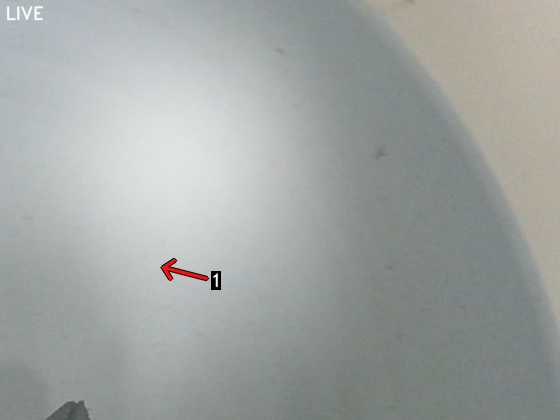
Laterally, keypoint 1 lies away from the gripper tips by 2.7cm to the left.
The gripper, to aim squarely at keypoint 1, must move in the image up.
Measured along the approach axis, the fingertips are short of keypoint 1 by 2.0cm.
